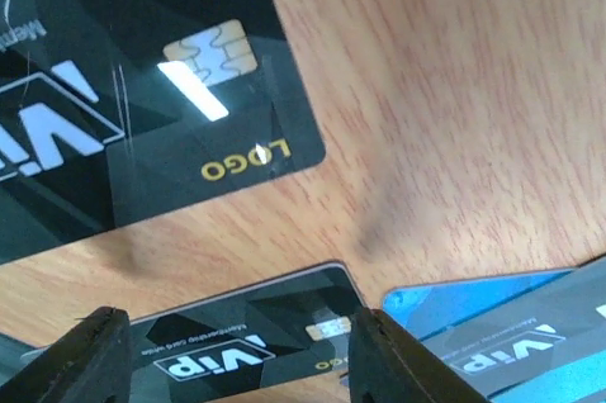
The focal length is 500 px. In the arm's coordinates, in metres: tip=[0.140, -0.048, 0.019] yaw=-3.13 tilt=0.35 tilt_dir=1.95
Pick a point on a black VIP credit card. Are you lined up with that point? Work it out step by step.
Black VIP credit card: pixel (67, 70)
Spot straight below the gripper: (232, 270)
Error right in the picture: about -0.022 m
Error up in the picture: about 0.052 m
Picture right, in the arm's axes = (cos(yaw), sin(yaw)) = (cos(-3.13), sin(-3.13)) = (-1.000, -0.012)
Picture up, in the arm's axes = (-sin(yaw), cos(yaw)) = (0.012, -1.000)
Move = error right * picture right + error up * picture up = -0.022 * (-1.000, -0.012) + 0.052 * (0.012, -1.000) = (0.023, -0.052) m
Target = tip + move = (0.140, -0.048) + (0.023, -0.052) = (0.163, -0.100) m
Distance to move = sqrt(0.023^2 + (-0.052)^2) = 0.057 m
Lined up (within 0.02 m)? 0.057 >= 0.02, so no
